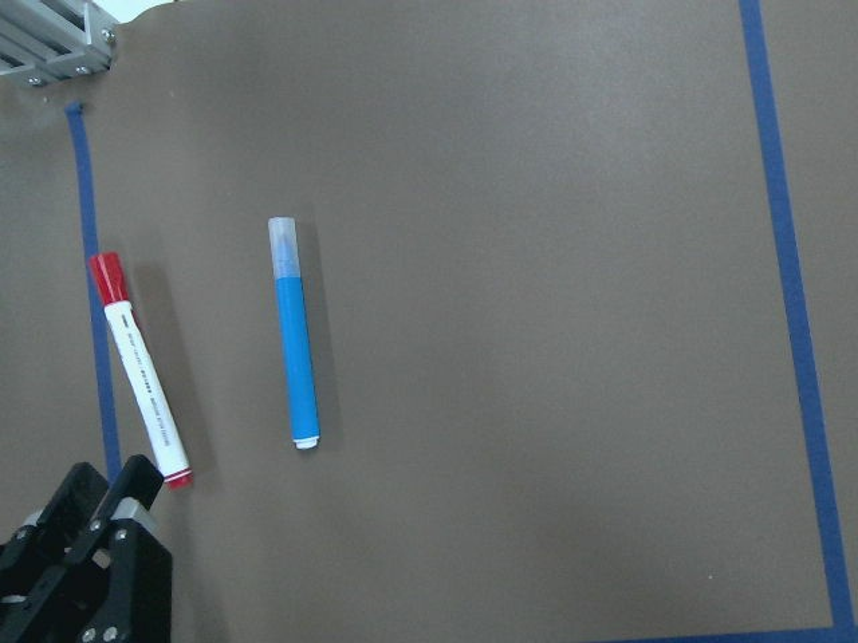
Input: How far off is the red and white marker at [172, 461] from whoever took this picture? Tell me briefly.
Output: Around 361 mm.
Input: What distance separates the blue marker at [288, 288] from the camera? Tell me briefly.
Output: Depth: 355 mm.
